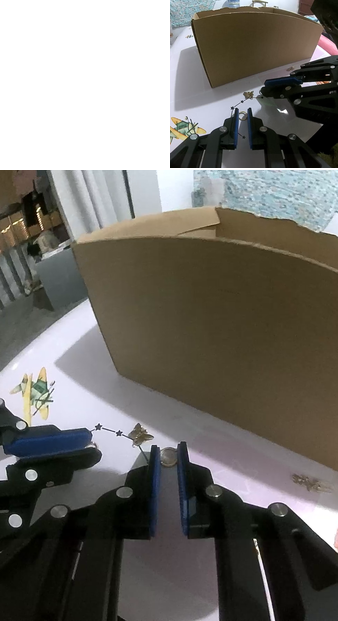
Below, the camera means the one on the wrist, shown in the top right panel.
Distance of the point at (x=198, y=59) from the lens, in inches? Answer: 8.0in
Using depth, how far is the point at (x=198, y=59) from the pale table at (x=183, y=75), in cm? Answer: 6.3cm
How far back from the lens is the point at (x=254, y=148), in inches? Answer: 2.6in
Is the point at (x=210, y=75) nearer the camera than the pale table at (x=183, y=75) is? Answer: yes
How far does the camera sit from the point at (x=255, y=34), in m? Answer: 0.114m
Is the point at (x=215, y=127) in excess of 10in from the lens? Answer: no
